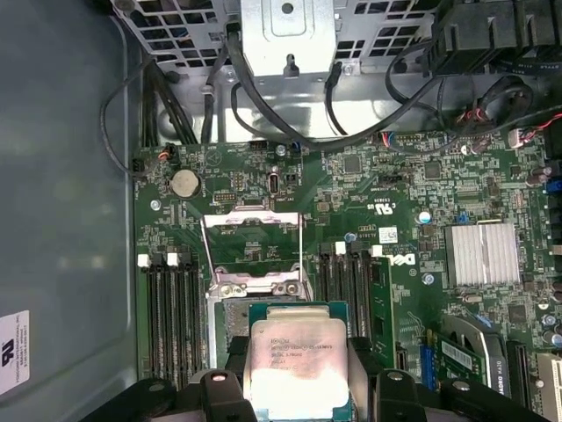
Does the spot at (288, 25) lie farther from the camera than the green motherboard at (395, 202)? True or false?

false

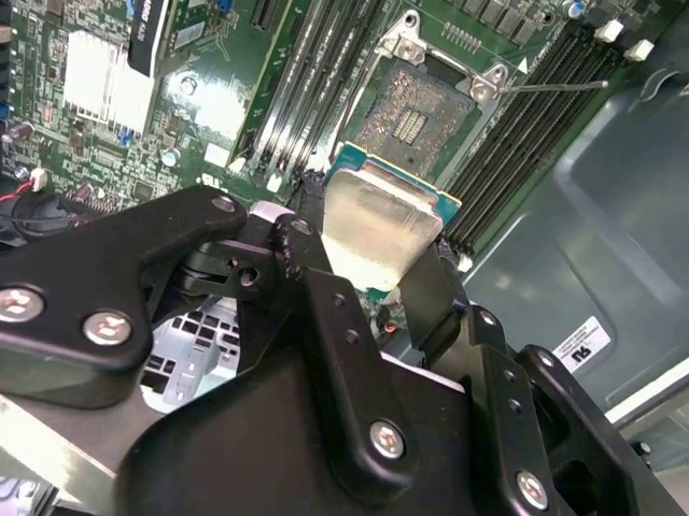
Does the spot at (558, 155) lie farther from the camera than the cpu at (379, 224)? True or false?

true

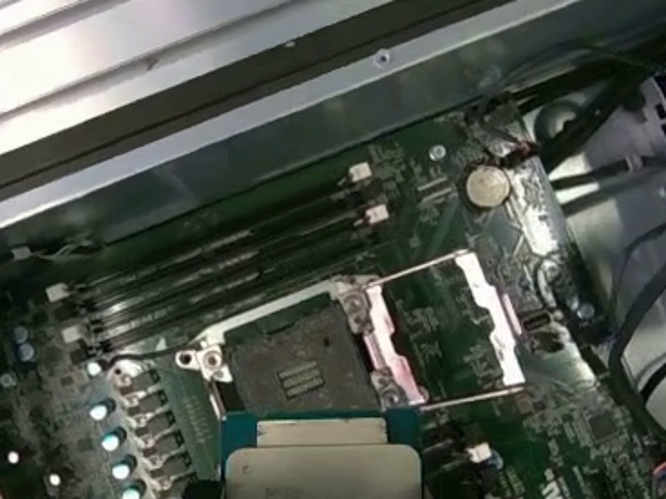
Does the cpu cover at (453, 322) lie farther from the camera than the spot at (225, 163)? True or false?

true

